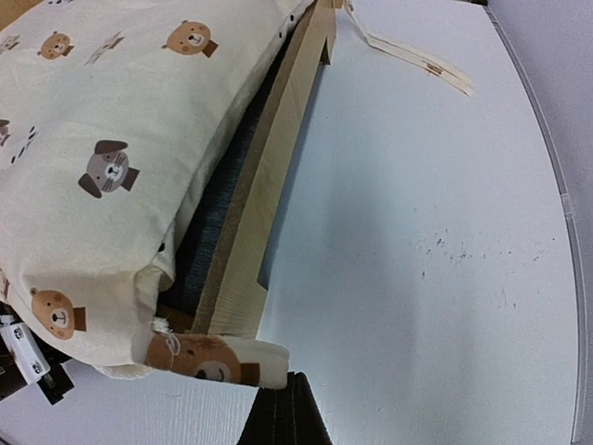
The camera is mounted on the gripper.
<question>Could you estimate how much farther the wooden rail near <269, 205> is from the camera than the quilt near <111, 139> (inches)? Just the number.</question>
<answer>3.2</answer>
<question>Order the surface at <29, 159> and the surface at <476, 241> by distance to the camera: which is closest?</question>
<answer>surface at <29, 159></answer>
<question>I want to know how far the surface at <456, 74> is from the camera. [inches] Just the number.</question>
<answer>12.8</answer>
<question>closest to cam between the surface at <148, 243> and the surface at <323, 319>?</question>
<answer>surface at <148, 243></answer>
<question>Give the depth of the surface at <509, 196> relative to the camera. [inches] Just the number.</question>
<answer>10.5</answer>
